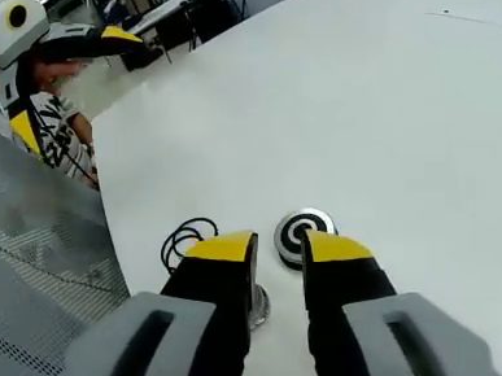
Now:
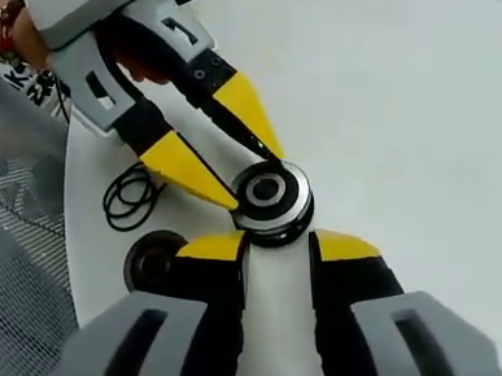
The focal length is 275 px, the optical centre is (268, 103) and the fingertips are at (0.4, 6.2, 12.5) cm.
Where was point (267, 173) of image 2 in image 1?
[302, 219]
